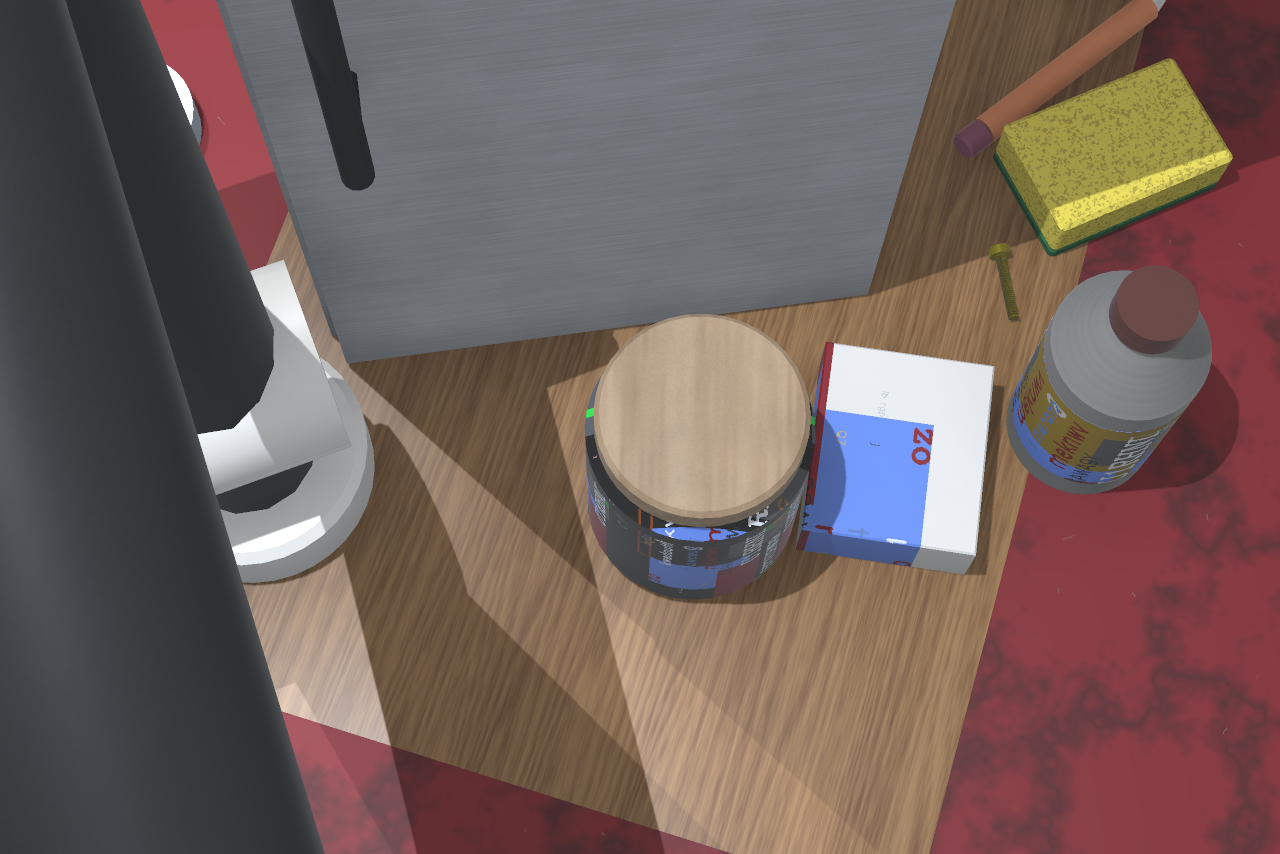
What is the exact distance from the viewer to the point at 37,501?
32.4cm

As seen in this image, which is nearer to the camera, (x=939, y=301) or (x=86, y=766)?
(x=86, y=766)

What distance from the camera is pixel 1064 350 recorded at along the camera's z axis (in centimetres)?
77.6

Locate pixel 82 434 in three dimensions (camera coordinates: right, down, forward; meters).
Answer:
(-0.090, 0.001, 0.328)

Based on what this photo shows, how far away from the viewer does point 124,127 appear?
1.826 feet

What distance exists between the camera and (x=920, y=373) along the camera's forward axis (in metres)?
0.845

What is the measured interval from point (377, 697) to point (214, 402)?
0.563 ft

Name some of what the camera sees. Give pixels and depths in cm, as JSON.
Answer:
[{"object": "sponge", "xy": [1111, 156], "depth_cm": 88.0}, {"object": "jar", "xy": [697, 455], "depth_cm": 74.6}]

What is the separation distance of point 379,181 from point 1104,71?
376 millimetres

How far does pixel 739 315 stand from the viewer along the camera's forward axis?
885 millimetres

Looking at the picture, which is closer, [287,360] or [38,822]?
[38,822]

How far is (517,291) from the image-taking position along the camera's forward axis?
82.7 cm

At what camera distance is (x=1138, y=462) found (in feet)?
2.735

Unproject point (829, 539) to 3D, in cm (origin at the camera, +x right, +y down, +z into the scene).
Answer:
(7.7, 4.6, 82.9)

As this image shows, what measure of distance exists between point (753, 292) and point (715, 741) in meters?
0.189

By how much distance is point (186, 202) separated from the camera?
0.609m

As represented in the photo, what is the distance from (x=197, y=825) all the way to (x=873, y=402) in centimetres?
54.3

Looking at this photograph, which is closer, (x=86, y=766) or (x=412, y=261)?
(x=86, y=766)
